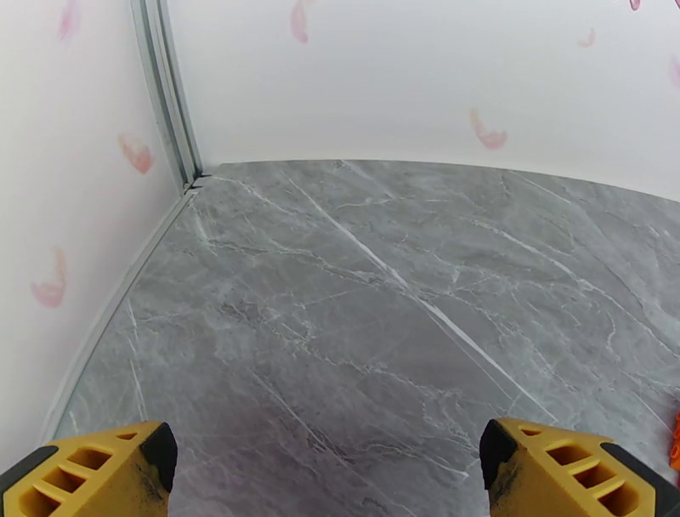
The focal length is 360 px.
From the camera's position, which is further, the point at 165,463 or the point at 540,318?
the point at 540,318

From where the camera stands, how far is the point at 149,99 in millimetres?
375

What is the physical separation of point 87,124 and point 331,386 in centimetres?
35.0

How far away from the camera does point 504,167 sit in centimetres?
40.5

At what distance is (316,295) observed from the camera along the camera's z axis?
10.46 inches

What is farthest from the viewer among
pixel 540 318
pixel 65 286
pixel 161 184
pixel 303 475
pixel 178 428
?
pixel 161 184

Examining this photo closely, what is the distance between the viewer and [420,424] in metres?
0.19

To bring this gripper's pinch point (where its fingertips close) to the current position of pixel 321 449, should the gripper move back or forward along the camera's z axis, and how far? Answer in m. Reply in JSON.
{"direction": "forward", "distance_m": 0.090}

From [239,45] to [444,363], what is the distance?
0.41m

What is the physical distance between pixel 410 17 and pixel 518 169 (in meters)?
0.23

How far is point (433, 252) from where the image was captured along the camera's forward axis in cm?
28.9

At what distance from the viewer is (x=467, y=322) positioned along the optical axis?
0.770 ft

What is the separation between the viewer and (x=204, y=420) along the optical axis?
0.643ft

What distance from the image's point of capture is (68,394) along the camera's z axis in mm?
212

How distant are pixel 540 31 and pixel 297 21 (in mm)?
289

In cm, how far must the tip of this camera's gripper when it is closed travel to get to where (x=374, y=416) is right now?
11.2

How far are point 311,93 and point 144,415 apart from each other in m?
0.38

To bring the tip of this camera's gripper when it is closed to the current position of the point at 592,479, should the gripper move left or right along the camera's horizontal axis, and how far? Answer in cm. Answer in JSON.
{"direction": "right", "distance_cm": 6.0}

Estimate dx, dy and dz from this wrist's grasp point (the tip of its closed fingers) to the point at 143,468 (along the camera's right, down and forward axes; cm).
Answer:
(-5.0, 0.2, -2.1)

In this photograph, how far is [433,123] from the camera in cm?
39.6

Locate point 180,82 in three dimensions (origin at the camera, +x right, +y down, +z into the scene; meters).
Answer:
(-0.198, -0.248, 0.394)

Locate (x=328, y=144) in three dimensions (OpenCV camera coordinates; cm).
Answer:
(-0.1, -15.9, 43.6)

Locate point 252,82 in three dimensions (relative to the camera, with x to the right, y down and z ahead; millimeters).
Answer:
(-97, -233, 391)

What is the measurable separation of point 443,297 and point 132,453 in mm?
229

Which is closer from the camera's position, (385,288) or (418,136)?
(385,288)

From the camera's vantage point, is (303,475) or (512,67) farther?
(512,67)

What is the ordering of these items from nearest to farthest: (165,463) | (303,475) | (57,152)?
1. (165,463)
2. (303,475)
3. (57,152)
